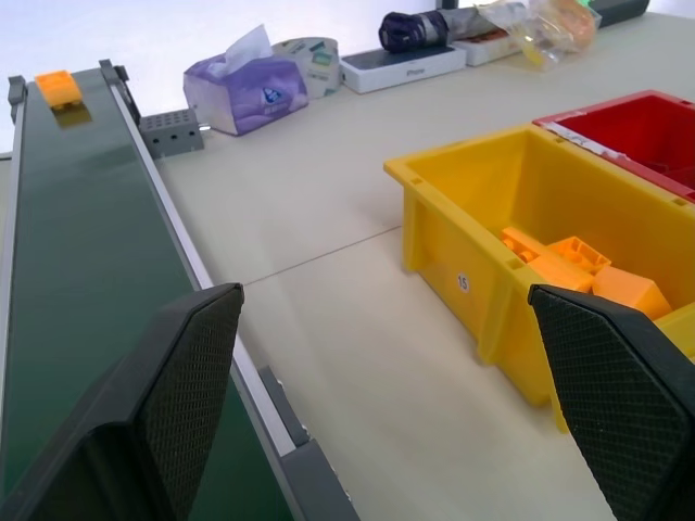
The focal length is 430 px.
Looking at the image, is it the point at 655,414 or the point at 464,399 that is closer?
the point at 655,414

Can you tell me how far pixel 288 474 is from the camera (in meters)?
0.13

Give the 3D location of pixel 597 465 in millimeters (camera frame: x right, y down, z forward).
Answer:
(45, 36, 75)

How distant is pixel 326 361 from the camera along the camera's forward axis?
254 mm

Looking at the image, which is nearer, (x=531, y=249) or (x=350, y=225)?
(x=531, y=249)

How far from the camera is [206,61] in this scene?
0.51m

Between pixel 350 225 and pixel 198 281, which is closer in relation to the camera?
pixel 198 281

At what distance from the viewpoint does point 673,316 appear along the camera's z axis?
0.21m

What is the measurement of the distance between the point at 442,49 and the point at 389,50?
0.265 ft

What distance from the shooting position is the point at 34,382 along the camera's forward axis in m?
0.16

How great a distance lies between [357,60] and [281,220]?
1.196ft

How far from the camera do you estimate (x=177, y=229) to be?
24.5 centimetres

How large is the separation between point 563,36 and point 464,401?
0.64 metres

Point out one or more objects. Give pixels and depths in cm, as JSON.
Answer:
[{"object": "yellow bin", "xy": [479, 294], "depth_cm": 23.8}, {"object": "block", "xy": [55, 88], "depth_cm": 43.5}]

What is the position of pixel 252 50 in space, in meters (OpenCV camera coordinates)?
(-0.117, -0.265, 0.530)

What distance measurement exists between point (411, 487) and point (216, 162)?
15.36 inches

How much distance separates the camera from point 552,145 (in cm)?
29.0

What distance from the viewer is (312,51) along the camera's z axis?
579 mm
